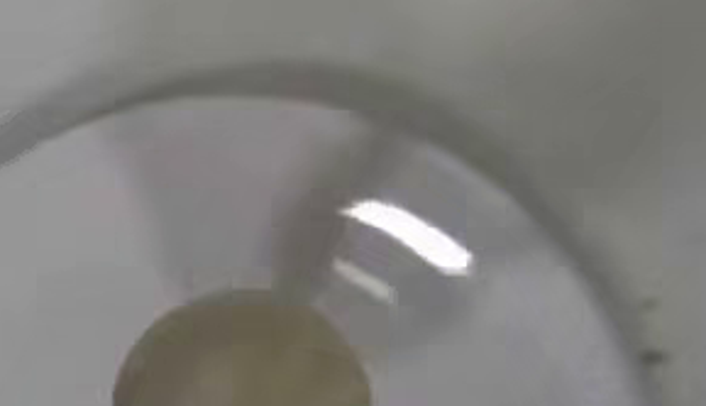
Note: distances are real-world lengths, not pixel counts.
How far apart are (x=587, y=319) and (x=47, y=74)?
22.8cm

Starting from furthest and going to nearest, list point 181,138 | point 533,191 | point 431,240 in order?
point 533,191, point 431,240, point 181,138

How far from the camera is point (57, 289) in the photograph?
29.5 centimetres

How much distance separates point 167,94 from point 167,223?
0.172 ft

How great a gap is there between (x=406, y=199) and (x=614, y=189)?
0.303 feet

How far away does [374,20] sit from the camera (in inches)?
12.97

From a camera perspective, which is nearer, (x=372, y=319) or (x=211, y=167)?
(x=211, y=167)

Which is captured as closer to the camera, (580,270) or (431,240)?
(431,240)

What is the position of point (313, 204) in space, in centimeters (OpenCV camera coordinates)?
(-1.6, 0.1, 30.7)

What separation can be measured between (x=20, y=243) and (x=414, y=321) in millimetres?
155

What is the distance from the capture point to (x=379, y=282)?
0.32 metres

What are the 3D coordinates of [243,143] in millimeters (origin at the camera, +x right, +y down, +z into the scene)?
(-41, -22, 295)

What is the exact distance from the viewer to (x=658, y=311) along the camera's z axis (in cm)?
35.1

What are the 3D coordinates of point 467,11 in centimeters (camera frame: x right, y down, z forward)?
(4.3, -7.6, 33.6)

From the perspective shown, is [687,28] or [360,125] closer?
[360,125]

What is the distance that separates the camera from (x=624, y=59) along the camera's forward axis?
34.8 cm

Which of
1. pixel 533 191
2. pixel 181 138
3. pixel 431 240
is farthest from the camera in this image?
pixel 533 191

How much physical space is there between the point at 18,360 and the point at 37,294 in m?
0.03

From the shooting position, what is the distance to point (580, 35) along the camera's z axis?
0.34 m

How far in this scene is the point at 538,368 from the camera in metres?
0.32

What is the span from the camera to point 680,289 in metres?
0.35

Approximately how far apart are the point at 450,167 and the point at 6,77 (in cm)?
17.5

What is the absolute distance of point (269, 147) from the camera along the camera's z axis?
0.30m
